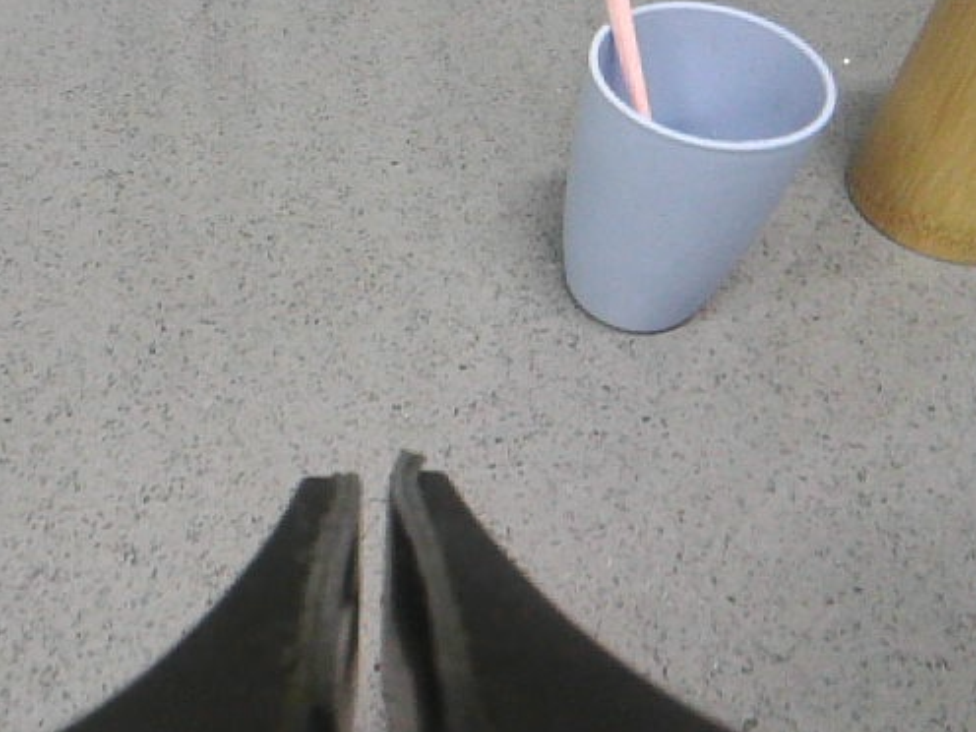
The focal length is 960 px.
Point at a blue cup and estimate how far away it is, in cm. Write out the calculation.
Pixel: (673, 193)
Opposite edges: (575, 295), (752, 14)
Span in pixels = √((752 − 575)² + (295 − 14)²) = 332 px
True span ≈ 11.6 cm
Depth = focal length × true span ÷ span in pixels = 960 × 11.6 ÷ 332 = 33.5 cm
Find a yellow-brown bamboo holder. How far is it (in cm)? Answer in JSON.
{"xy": [923, 178], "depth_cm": 39.3}
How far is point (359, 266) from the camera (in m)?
0.394
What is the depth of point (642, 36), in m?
0.339
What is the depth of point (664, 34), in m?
0.341
